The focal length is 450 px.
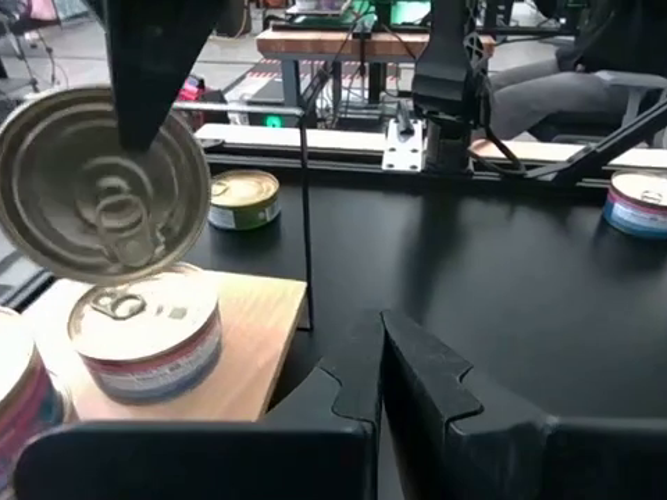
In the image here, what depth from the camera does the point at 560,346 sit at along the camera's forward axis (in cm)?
34.9

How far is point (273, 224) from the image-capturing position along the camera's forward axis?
507 millimetres

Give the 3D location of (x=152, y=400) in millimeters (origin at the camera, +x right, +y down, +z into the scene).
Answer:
(-104, 87, 259)

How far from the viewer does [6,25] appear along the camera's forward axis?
3619mm

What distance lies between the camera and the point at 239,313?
32.6cm

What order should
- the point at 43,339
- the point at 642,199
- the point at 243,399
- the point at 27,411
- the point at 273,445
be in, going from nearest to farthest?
the point at 273,445, the point at 27,411, the point at 243,399, the point at 43,339, the point at 642,199

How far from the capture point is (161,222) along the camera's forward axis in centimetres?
23.9

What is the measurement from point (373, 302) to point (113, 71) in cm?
27.7

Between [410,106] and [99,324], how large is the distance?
587mm

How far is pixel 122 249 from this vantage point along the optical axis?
23.1 centimetres

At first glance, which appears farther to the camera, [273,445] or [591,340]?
[591,340]

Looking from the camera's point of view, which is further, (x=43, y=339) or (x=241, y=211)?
(x=241, y=211)

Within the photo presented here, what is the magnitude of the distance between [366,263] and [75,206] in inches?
10.95

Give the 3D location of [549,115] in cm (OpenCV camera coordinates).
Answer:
(82.7, -51.3, 170.0)

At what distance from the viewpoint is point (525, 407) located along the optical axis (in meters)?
0.061

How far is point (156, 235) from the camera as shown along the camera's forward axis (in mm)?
239

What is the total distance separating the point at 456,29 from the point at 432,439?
48.0 centimetres
